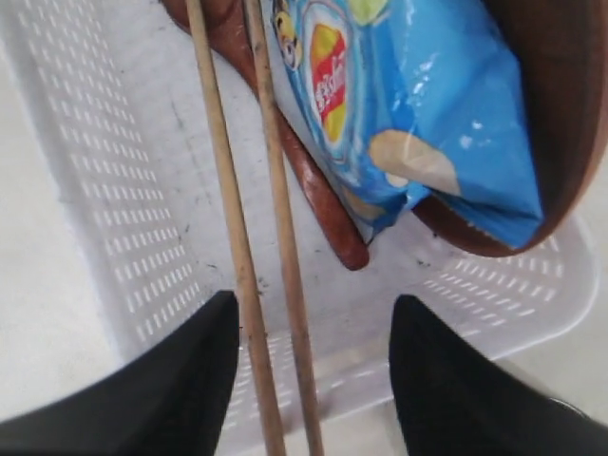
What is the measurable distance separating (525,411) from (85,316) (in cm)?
21.7

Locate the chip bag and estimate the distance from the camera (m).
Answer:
(408, 104), 0.120 m

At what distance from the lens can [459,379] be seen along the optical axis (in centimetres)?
7.8

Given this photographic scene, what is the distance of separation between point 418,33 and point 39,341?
8.84 inches

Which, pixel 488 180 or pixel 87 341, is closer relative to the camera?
pixel 488 180

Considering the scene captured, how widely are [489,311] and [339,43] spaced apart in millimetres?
109

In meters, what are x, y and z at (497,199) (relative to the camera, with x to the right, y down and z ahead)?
(0.050, -0.002, 0.121)

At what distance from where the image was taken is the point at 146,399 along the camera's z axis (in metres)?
0.068

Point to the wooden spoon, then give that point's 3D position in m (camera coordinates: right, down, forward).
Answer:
[313, 199], at (0.005, -0.004, 0.217)

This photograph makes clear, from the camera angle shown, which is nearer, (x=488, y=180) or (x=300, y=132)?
(x=488, y=180)

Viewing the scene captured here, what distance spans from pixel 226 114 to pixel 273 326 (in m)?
0.108

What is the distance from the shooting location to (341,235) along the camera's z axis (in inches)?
8.52

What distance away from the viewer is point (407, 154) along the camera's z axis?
12.6 cm

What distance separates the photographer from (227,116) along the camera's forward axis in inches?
9.25

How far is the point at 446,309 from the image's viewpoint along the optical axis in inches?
7.34

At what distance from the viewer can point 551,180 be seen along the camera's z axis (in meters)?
0.118

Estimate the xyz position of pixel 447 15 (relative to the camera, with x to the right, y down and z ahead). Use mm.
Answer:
(35, -47, 114)

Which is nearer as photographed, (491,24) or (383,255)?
(491,24)

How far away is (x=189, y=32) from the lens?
0.718 ft

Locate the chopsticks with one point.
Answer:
[228,190]
